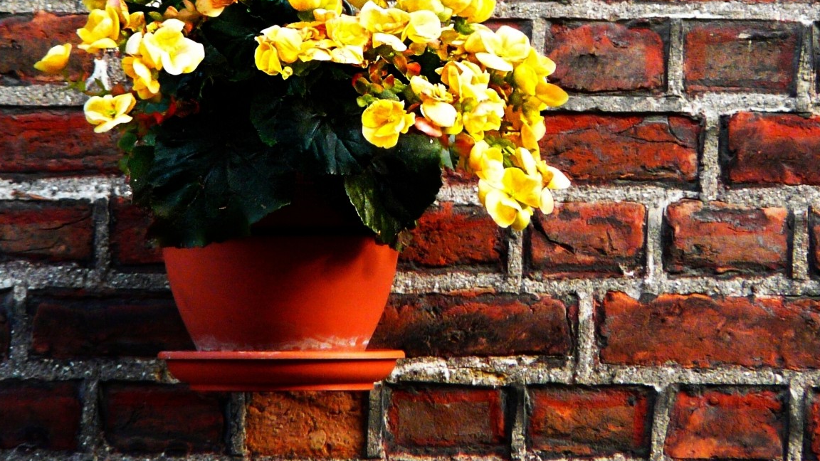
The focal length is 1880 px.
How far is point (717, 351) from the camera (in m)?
1.468
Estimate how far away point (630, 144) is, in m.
1.484
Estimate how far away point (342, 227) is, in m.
1.313
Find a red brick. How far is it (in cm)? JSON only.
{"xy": [727, 332], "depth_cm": 147.1}
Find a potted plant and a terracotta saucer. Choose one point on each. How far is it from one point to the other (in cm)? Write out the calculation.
Potted plant: at (294, 123), depth ≈ 128.1 cm
Terracotta saucer: at (283, 371), depth ≈ 130.5 cm
Gap in the image plane ≈ 17.3 cm
Depth gap = 130.5 − 128.1 = 2.4 cm
Straight-line distance = √(gap in the image plane² + depth gap²) = √(17.3² + 2.4²) = 17.5 cm
